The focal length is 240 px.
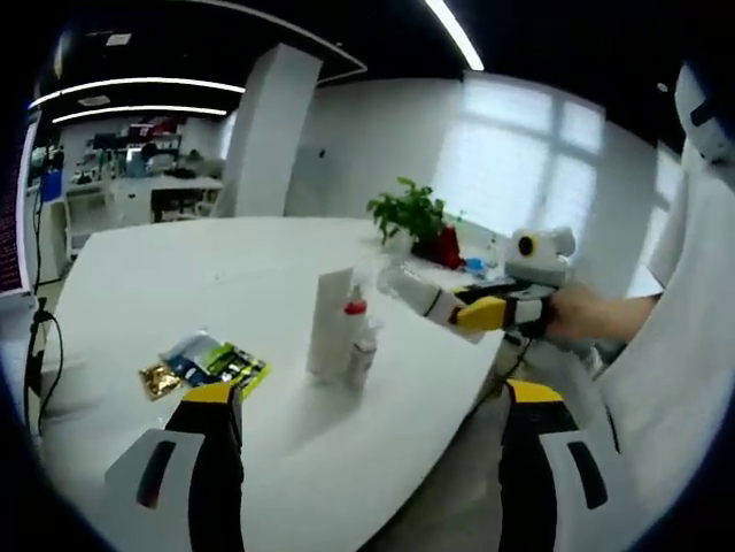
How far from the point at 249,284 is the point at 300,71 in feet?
10.119

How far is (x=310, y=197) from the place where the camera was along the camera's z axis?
3497 mm

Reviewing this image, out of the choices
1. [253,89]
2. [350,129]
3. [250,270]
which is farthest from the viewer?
[350,129]

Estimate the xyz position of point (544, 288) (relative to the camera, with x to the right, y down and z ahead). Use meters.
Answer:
(0.193, 0.014, 0.224)

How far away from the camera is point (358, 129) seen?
2866mm

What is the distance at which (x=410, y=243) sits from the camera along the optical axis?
1.185 meters

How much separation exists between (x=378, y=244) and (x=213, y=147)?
5.460 metres

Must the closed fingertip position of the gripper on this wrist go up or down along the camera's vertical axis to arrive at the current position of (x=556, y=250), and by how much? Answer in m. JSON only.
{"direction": "up", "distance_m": 0.079}

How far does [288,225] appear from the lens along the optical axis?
3.700 feet

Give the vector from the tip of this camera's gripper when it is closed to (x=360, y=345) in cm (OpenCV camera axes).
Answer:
(-1.5, 4.7, 20.3)

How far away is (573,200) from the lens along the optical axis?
5.509ft

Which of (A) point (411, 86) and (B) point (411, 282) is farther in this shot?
(A) point (411, 86)

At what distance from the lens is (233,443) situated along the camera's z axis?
0.198ft

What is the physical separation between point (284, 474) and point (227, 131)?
20.166 feet

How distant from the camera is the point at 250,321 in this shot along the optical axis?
17.08 inches

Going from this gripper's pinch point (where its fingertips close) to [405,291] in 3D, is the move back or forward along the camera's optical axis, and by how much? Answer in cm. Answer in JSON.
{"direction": "forward", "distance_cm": 6.3}

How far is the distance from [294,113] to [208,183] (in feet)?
4.528

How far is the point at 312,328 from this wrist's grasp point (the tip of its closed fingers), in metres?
0.193

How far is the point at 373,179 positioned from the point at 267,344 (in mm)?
2814

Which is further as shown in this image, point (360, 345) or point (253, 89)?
point (253, 89)

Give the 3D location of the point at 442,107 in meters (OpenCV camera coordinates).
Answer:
(0.803, -1.912, 2.228)

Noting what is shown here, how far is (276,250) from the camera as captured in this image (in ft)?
2.649

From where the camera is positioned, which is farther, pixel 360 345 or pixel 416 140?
pixel 416 140

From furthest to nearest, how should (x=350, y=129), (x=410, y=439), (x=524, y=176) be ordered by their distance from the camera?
1. (x=350, y=129)
2. (x=524, y=176)
3. (x=410, y=439)

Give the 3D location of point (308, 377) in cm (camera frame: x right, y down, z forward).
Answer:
(-10.2, 16.3, 35.5)

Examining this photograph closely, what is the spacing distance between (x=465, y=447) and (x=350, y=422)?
0.188 m

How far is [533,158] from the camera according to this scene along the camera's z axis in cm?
183.0
